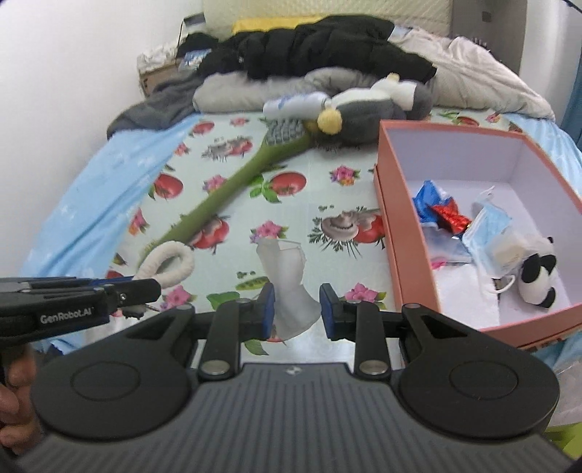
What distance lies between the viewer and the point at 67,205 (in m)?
0.563

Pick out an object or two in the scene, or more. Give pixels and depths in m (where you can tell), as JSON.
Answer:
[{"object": "panda plush", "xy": [538, 271]}, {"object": "box", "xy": [396, 233], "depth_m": 0.324}, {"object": "blue face mask", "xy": [489, 227], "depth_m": 0.345}, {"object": "white tube", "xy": [294, 103], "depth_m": 0.544}]

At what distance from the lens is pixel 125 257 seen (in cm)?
36.9

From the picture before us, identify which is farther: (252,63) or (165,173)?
(252,63)

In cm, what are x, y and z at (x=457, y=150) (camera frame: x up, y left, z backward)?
(13.7, -28.6, -40.2)

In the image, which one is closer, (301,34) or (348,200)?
(348,200)

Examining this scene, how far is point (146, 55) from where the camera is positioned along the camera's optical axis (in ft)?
4.705

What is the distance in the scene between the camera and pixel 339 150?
21.91 inches

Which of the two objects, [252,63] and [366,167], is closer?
[366,167]

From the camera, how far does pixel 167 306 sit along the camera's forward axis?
1.141 ft

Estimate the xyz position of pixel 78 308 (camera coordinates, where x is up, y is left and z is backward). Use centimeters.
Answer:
(-4.4, 11.7, -10.7)

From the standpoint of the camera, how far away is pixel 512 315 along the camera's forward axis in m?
0.253

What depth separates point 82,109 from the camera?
3.531ft

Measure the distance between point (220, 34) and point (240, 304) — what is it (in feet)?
7.116

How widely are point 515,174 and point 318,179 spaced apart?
1.338ft

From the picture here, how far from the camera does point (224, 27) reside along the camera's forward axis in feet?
5.102

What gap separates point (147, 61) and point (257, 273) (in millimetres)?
1942

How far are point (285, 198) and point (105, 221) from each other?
391 mm
